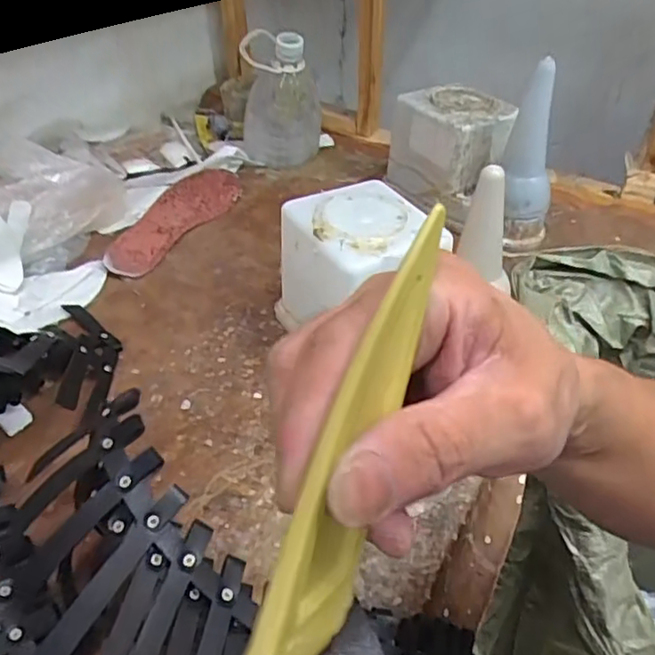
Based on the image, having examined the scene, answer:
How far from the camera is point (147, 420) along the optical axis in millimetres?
471

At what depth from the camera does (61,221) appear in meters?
0.64

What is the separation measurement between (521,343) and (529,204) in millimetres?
489

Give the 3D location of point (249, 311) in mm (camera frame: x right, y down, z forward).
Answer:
(-73, -15, 575)

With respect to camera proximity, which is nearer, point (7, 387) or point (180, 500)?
point (180, 500)

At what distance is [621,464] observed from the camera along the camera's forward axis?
260 mm

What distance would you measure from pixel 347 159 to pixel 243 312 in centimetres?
34.5

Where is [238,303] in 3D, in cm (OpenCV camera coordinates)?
(-8.4, -2.3, 58.5)

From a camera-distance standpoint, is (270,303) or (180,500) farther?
(270,303)

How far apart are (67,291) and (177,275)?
0.10 metres

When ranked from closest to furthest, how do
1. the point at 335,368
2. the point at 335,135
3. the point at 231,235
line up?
1. the point at 335,368
2. the point at 231,235
3. the point at 335,135

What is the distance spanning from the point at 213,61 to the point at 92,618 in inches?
35.32

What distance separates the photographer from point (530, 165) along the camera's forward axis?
625 millimetres

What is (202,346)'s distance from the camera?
20.96 inches

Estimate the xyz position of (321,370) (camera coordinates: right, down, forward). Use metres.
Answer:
(-0.001, 0.011, 0.151)

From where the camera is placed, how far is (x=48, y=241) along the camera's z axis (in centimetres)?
62.8

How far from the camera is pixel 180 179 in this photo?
29.77 inches

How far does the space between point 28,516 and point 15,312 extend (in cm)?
22.7

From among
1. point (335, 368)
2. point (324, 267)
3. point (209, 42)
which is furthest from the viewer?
point (209, 42)

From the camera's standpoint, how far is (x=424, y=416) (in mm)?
156

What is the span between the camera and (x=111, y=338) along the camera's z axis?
0.54m

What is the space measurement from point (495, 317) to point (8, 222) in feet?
1.89

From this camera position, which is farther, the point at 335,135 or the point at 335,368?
the point at 335,135
